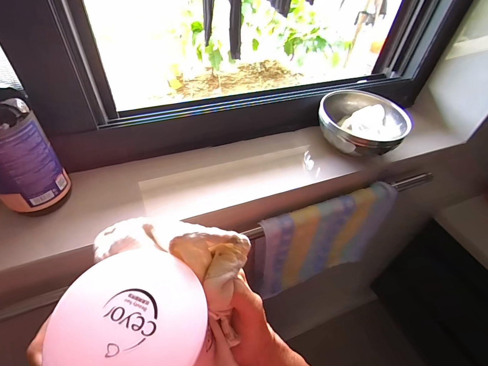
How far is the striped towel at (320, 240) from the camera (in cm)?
48.8
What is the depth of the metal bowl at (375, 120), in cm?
44.0
